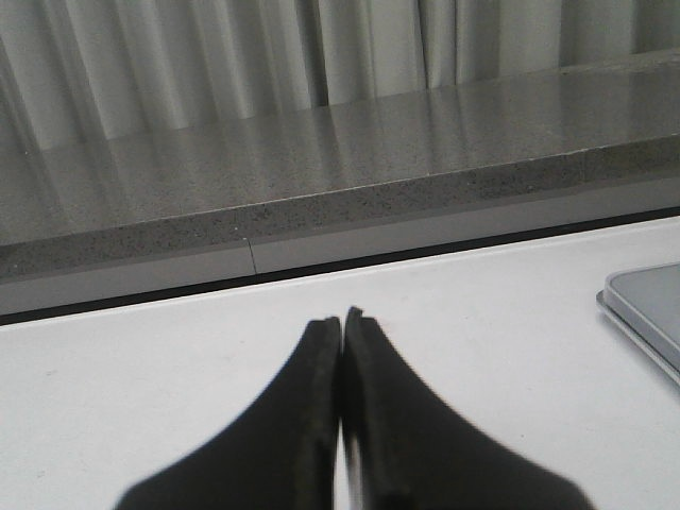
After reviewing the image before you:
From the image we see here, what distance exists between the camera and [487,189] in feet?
1.83

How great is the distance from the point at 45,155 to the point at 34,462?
85.2cm

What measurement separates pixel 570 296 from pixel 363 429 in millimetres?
440

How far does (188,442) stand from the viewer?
0.38 metres

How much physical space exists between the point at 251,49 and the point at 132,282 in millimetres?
682

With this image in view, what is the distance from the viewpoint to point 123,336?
527 millimetres

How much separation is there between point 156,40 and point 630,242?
94.2cm

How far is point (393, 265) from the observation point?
580mm

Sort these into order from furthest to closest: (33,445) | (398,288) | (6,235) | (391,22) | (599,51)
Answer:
1. (599,51)
2. (391,22)
3. (6,235)
4. (398,288)
5. (33,445)

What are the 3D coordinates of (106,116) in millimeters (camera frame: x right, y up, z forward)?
(-500, 246, 1122)

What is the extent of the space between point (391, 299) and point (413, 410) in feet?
1.44

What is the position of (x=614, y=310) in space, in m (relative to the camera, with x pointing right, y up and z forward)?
(0.210, -0.061, 0.403)

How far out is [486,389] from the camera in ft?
1.25

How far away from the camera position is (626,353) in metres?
0.39

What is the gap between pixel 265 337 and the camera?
487mm

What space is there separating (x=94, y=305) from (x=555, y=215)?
0.53 meters

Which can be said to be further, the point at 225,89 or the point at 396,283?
the point at 225,89

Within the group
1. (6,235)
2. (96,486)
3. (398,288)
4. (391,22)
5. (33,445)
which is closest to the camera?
(96,486)

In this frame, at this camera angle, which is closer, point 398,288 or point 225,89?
point 398,288

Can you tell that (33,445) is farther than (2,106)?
No

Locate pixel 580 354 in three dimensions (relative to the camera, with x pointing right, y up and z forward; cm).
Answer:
(18.2, -9.3, 39.9)

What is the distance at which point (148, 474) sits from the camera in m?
0.36

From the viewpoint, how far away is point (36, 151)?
1.14 m
